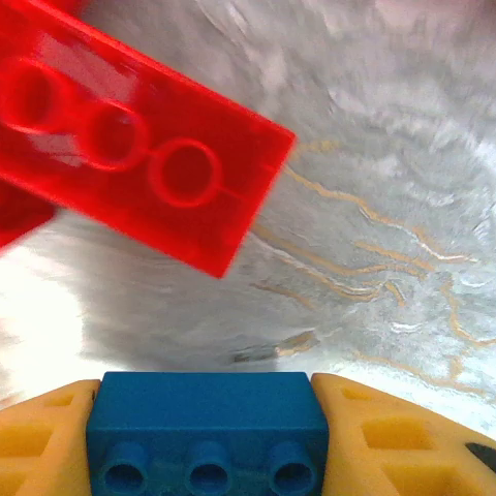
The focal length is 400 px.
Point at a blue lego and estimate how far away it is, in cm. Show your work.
Pixel: (171, 434)
Edge pixels: (87, 434), (328, 434)
Size in pixels = 328 - 87 = 241 px
Real size ~ 4.3 cm
Depth = focal length * real size / size in pixels = 400 * 4.3 / 241 = 7.1 cm
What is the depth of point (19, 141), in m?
0.080
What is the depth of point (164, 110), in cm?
7.4
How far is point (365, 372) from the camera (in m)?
0.114
